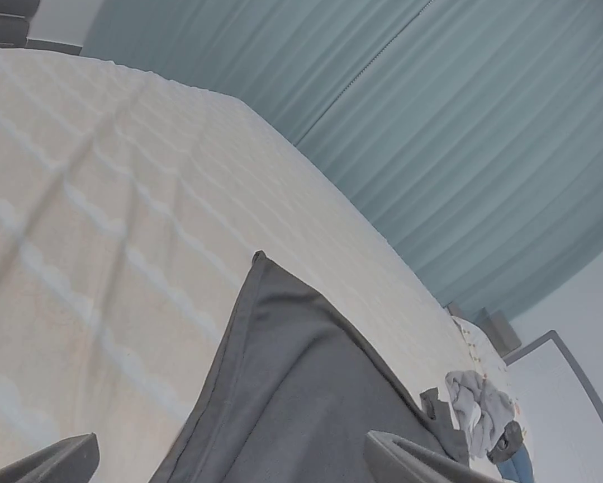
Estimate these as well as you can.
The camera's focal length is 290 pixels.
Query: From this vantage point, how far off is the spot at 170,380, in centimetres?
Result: roughly 16.5 centimetres
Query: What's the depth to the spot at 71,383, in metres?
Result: roughly 0.114 metres
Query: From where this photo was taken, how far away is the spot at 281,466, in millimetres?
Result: roughly 175 millimetres
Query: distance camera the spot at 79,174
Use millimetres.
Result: roughly 225 millimetres
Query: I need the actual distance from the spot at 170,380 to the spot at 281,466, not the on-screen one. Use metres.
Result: roughly 0.106 metres
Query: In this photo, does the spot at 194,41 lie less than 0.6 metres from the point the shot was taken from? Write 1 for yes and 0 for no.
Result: 0
